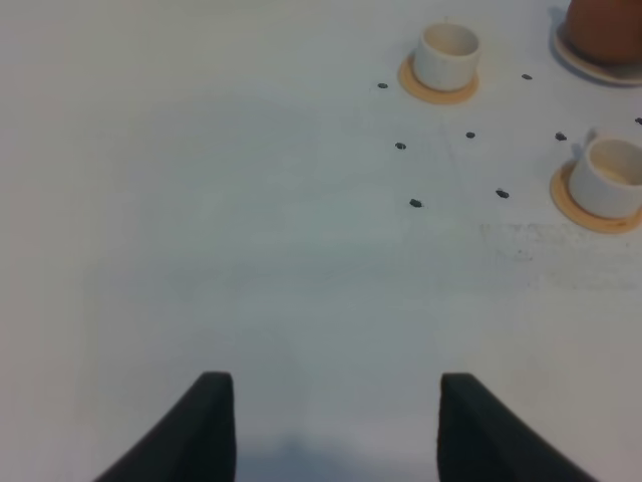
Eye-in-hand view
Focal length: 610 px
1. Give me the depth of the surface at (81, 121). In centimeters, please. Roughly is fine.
approximately 45 cm
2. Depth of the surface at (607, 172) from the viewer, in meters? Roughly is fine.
approximately 0.41 m
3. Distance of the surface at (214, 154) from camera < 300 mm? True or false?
false
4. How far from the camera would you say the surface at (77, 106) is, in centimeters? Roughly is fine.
approximately 46 cm
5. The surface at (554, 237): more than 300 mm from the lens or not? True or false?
true
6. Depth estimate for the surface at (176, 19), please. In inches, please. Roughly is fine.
approximately 21 in
